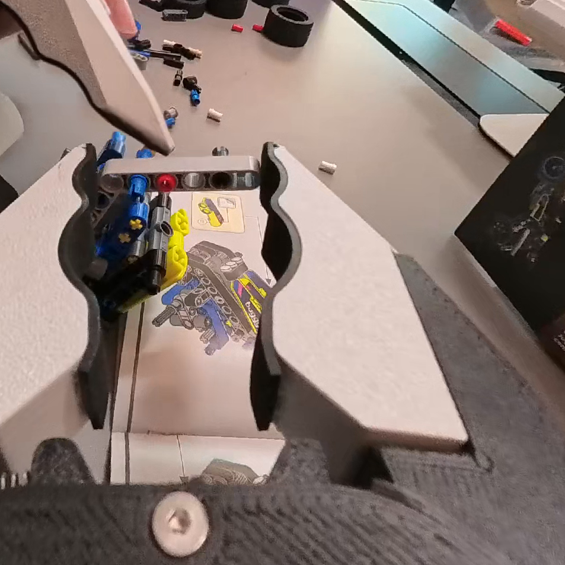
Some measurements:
The grey beam @ (201, 164) lies at a distance from the open instruction booklet @ (201, 361) of about 8.7 centimetres.
From the camera's viewpoint, the farther of the open instruction booklet @ (201, 361) and the grey beam @ (201, 164) is the open instruction booklet.
Between the point at (114, 184) and the point at (51, 90), the object deeper in the scene is the point at (51, 90).
The point at (220, 312) is at a depth of 20.9 centimetres.
When the point at (68, 407) and the point at (322, 223) are compared by distance to the camera, the closer is the point at (68, 407).
The camera depth at the point at (48, 274) is 8.0 centimetres.
The distance of the point at (322, 223) from the point at (51, 90) is about 25.7 centimetres.
Measured in 3D, the distance from the point at (447, 5) to the point at (220, 312) is 262.7 centimetres.
